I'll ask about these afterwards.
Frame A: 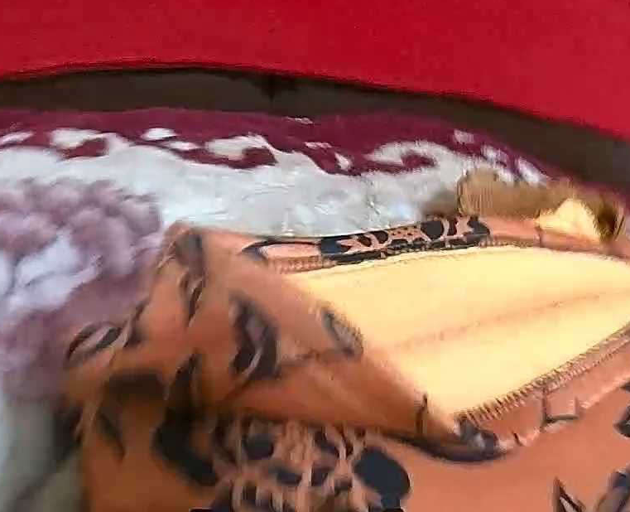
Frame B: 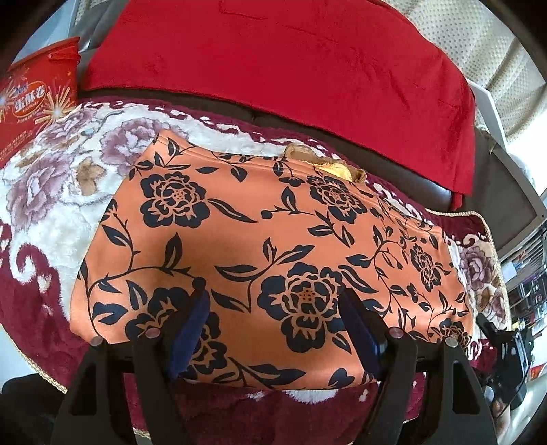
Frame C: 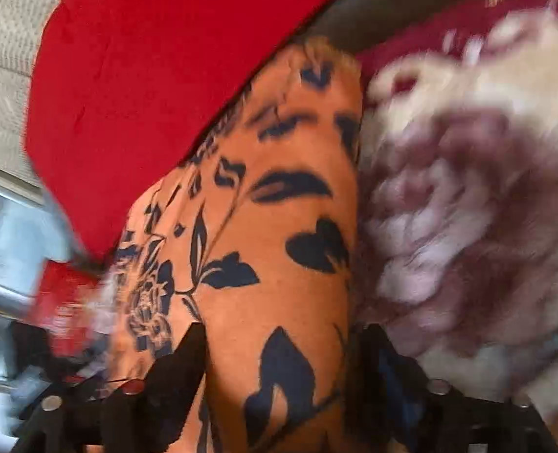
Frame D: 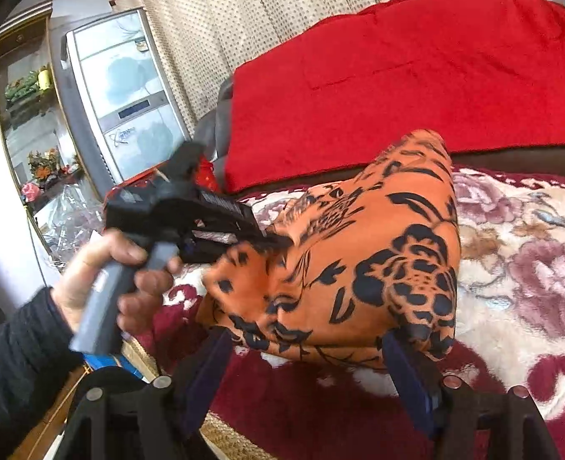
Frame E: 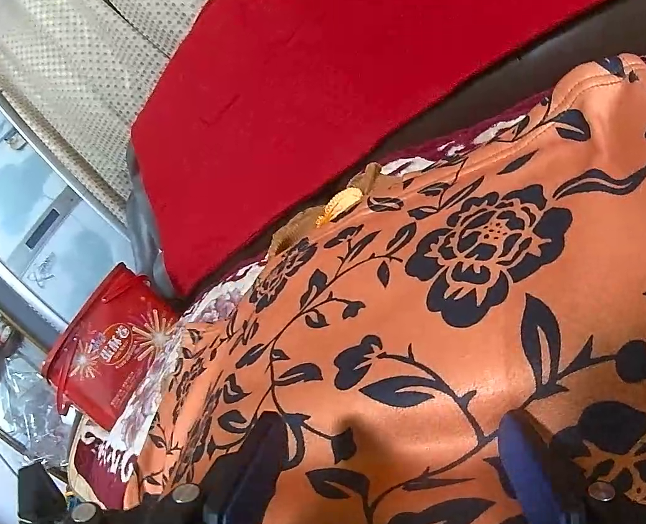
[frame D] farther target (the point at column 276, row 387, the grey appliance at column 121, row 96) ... grey appliance at column 121, row 96
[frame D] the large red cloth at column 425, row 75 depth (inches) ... 18.0
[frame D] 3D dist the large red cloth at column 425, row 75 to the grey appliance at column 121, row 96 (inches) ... 49.4
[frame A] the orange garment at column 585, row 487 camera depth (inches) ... 6.0
